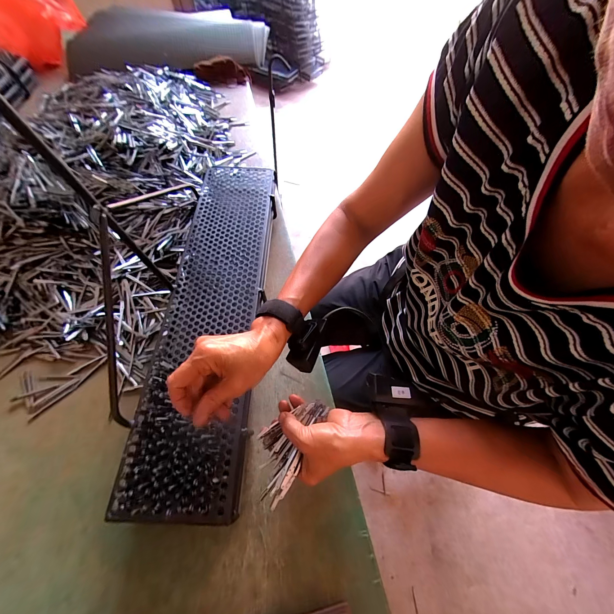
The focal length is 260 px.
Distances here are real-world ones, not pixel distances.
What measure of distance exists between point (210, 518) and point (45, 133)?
747mm

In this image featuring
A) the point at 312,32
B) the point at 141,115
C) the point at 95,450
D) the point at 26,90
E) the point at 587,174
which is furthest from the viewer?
the point at 312,32

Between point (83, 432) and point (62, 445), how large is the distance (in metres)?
0.030

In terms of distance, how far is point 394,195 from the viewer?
0.295 metres

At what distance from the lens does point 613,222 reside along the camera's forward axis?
139 millimetres

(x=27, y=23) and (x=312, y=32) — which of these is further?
(x=312, y=32)

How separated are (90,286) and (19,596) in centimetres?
41.9

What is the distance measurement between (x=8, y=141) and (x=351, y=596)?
97.1 centimetres

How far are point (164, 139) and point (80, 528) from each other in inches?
27.97

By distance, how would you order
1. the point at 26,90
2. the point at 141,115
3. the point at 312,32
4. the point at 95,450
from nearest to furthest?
the point at 95,450 → the point at 141,115 → the point at 26,90 → the point at 312,32

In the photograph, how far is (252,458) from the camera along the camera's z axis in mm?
376

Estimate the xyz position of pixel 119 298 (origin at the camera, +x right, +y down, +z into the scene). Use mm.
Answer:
(-341, -15, 469)

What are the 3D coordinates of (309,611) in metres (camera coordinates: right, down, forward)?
(0.002, 0.359, 0.304)

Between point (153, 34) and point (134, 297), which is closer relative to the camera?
point (134, 297)

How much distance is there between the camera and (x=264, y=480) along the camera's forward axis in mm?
362

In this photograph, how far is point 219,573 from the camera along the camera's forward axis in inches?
12.62

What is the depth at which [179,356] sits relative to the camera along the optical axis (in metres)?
0.372

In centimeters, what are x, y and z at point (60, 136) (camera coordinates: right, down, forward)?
(-49.6, -34.4, 52.0)

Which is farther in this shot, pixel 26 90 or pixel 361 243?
pixel 26 90

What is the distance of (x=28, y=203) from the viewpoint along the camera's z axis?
451mm

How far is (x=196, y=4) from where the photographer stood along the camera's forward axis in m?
1.395

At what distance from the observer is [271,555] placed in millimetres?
326
